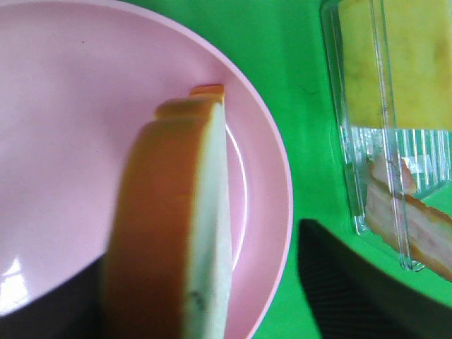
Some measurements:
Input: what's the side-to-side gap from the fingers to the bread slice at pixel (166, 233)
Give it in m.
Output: 0.011 to the left
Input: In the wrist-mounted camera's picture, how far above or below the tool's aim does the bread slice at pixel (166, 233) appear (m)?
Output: 0.036 up
